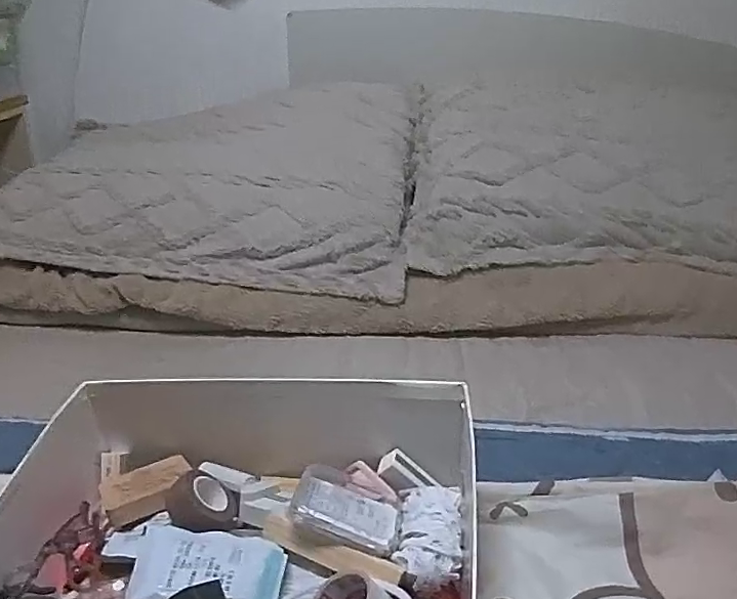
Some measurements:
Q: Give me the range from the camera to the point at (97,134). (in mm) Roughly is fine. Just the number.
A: 1095
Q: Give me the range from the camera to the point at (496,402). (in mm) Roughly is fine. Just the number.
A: 648
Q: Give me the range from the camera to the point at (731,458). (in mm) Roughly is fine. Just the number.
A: 517
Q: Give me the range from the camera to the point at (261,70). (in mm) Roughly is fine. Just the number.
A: 1100
